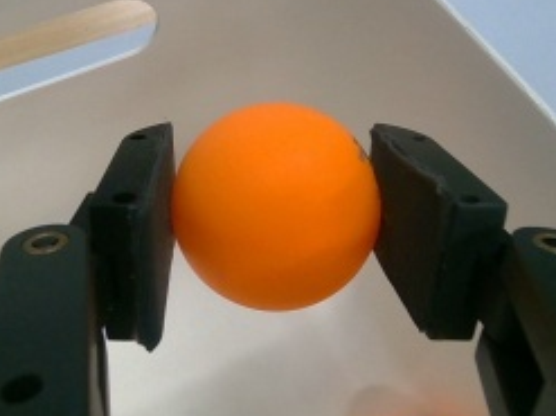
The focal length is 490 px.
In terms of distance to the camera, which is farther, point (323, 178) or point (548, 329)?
point (323, 178)

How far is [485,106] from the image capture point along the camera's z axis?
11.7 cm

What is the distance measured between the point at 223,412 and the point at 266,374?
25mm

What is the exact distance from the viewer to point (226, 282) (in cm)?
9.9

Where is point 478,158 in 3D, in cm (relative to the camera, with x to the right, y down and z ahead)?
(5.0, -1.2, 12.6)

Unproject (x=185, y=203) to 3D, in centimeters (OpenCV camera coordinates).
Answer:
(-1.9, -0.1, 10.0)

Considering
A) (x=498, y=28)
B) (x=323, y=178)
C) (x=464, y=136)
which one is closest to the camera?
(x=323, y=178)

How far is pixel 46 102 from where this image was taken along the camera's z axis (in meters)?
0.175

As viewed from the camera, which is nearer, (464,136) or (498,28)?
(464,136)

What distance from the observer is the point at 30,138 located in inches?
7.20

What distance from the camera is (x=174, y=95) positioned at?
0.664ft

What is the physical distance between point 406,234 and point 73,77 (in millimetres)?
138

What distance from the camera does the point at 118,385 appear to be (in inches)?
8.22

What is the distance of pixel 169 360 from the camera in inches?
8.48

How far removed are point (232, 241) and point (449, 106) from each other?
69 mm

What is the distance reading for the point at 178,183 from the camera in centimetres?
10.3

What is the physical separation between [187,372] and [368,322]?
0.086m

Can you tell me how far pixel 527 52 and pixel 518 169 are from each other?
0.241 metres

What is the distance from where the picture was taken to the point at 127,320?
85 mm

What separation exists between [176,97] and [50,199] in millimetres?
74

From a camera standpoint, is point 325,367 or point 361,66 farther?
point 325,367

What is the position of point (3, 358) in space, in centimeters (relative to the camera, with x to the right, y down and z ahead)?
(-3.1, 1.7, 5.3)

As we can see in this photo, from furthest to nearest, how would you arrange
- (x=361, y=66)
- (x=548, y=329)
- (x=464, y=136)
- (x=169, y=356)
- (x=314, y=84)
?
(x=169, y=356) > (x=314, y=84) > (x=361, y=66) > (x=464, y=136) > (x=548, y=329)
